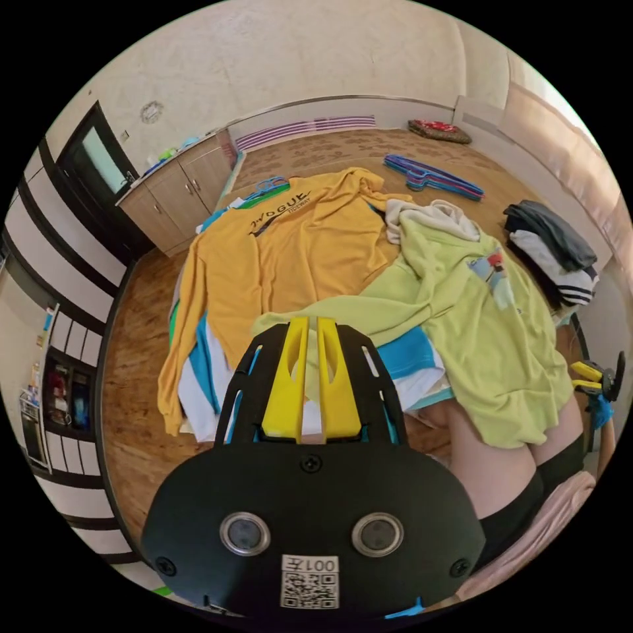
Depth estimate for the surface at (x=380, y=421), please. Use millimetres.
Somewhere near 63 millimetres.
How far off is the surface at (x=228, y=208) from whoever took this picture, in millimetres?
I'd estimate 635 millimetres.
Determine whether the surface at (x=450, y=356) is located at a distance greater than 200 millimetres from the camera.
yes
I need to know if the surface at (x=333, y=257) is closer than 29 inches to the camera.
yes
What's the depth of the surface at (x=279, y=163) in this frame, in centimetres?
Estimated at 97.7 centimetres.
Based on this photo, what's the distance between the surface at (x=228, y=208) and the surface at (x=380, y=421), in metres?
Estimated: 0.859 metres.
